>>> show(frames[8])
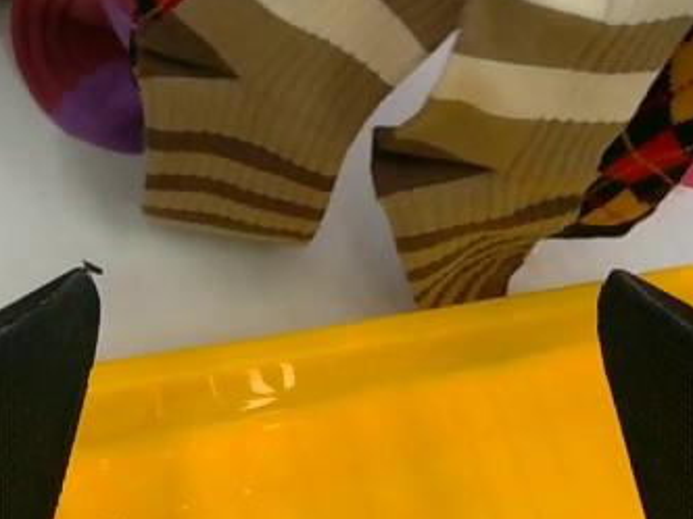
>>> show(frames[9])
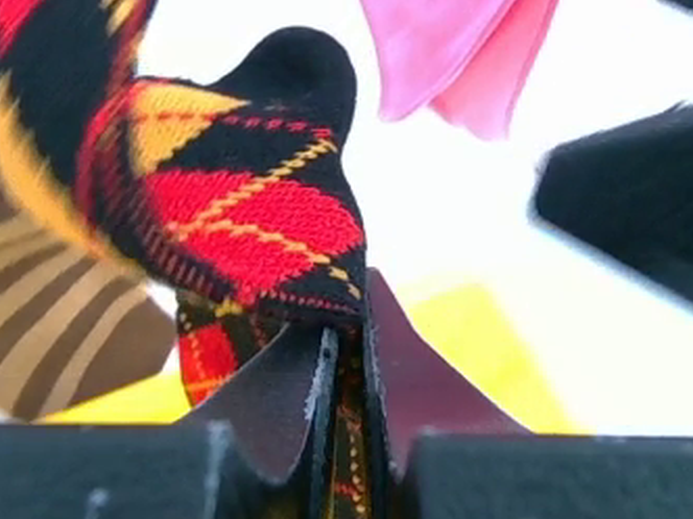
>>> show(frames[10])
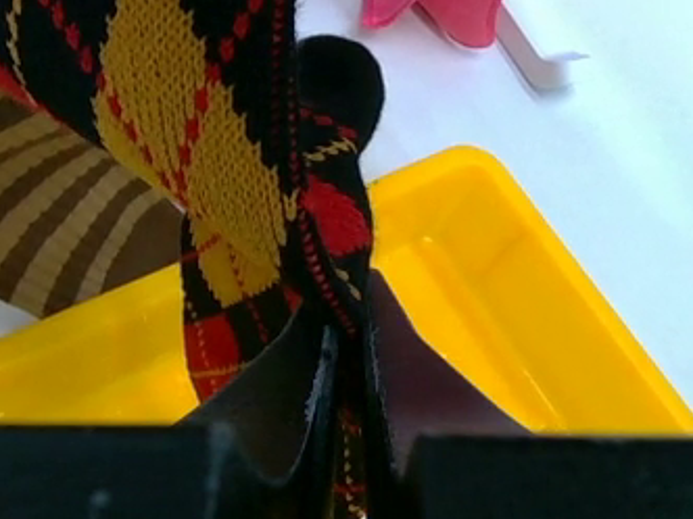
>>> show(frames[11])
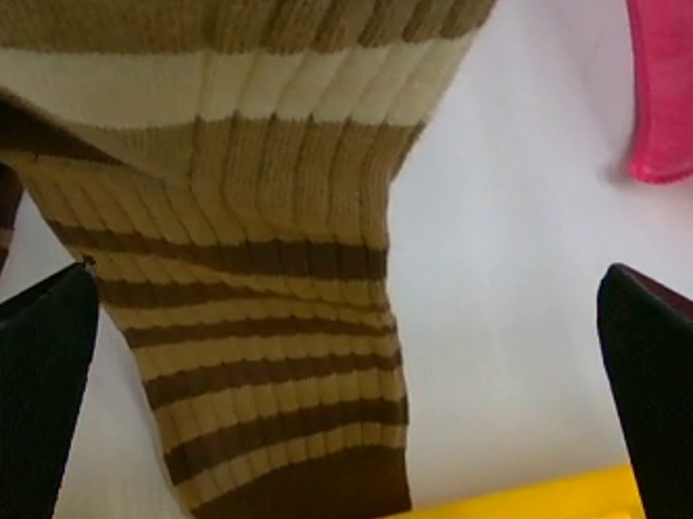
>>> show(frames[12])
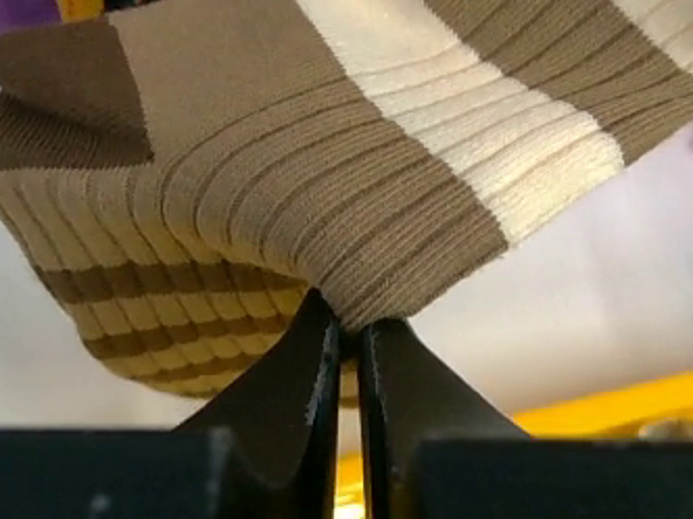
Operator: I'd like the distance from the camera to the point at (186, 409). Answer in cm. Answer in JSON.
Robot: {"answer_cm": 29.2}
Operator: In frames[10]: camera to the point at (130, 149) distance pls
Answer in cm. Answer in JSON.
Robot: {"answer_cm": 11.8}
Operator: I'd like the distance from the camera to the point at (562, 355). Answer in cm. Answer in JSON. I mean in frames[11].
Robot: {"answer_cm": 31.5}
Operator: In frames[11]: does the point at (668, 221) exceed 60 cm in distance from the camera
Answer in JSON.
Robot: {"answer": false}
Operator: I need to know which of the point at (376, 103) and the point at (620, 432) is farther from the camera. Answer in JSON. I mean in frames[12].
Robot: {"answer": "point at (620, 432)"}
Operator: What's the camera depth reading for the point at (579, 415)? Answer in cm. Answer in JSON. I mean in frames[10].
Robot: {"answer_cm": 37.3}
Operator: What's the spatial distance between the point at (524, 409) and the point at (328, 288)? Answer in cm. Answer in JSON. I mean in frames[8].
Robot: {"answer_cm": 11.6}
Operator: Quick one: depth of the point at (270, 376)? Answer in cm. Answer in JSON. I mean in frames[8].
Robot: {"answer_cm": 33.9}
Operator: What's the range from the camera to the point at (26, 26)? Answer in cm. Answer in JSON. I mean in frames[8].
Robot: {"answer_cm": 38.1}
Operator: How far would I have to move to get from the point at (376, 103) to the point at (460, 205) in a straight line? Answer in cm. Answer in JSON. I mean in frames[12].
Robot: {"answer_cm": 1.7}
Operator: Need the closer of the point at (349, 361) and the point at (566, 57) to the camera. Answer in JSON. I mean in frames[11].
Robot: {"answer": "point at (349, 361)"}
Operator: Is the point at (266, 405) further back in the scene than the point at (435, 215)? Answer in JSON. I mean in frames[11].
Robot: {"answer": false}
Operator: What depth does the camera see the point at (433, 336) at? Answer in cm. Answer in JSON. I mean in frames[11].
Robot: {"answer_cm": 30.1}
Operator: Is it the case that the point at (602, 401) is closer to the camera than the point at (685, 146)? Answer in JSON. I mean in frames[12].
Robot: {"answer": true}
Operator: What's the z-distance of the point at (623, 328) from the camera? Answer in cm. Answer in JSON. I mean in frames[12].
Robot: {"answer_cm": 38.0}
